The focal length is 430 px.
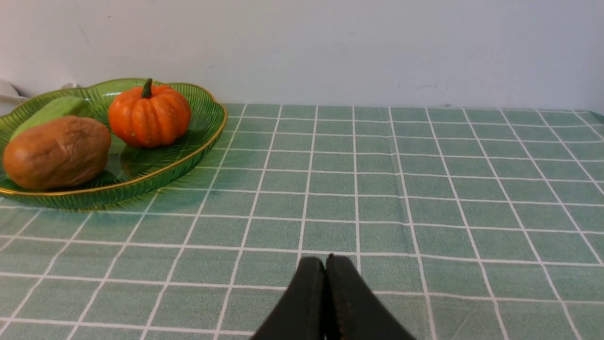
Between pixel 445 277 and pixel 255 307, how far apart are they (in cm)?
14.2

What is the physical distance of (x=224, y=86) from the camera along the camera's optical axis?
569mm

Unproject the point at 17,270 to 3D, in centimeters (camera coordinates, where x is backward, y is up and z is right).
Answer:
(-32.5, -7.1, -22.2)

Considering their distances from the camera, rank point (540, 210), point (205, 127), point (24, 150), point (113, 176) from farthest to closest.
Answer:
1. point (205, 127)
2. point (113, 176)
3. point (540, 210)
4. point (24, 150)

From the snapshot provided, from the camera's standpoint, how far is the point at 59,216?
379 millimetres

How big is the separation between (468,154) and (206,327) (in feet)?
1.087

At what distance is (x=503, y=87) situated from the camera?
0.550 m

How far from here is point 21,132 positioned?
38.3cm

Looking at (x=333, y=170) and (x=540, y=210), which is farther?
(x=333, y=170)

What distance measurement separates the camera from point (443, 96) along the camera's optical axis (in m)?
0.561

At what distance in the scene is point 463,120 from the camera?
0.540 meters

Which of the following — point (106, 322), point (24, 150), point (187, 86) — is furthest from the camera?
point (187, 86)

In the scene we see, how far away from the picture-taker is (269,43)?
530 mm

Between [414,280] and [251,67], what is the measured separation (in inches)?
13.89

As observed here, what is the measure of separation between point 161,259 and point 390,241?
0.184 m

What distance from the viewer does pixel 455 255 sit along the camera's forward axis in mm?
342

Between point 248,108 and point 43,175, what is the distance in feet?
0.859

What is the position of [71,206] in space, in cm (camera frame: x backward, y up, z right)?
(-36.5, -2.4, -20.3)

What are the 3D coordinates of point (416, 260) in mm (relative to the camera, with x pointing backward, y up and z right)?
(-337, -65, 83)

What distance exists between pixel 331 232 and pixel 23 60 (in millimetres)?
485

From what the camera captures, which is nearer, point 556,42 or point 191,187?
point 191,187

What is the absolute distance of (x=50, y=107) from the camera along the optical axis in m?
0.465

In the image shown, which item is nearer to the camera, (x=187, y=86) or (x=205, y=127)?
(x=205, y=127)
